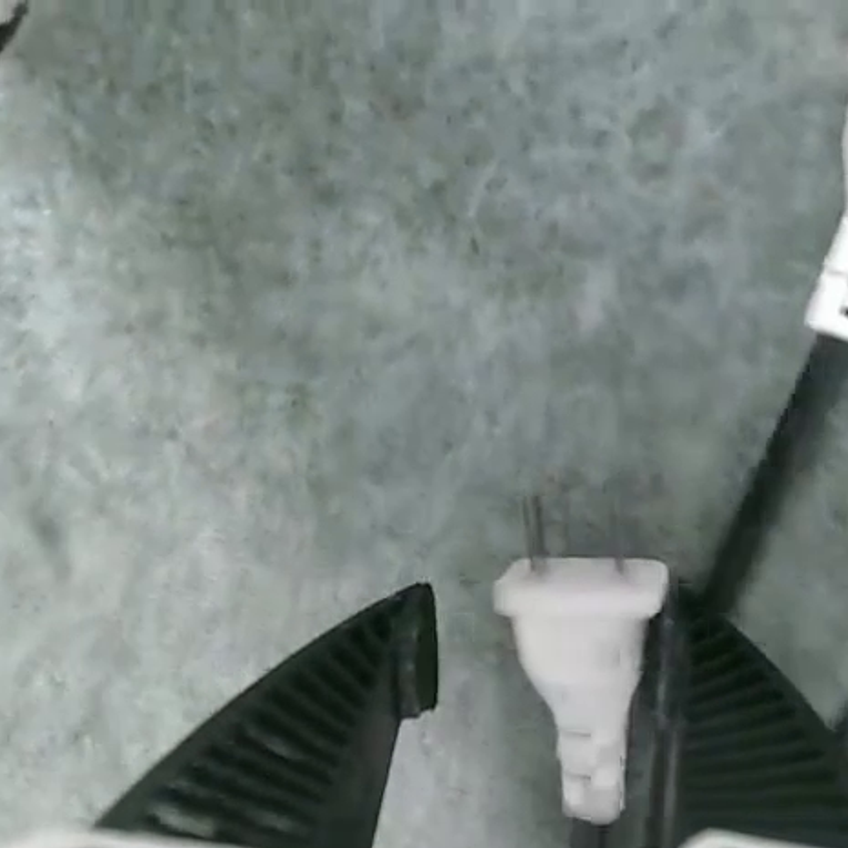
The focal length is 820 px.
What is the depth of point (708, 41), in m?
0.117
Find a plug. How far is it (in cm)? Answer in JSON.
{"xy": [584, 639], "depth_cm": 12.9}
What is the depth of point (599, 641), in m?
0.128
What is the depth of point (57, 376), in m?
0.151
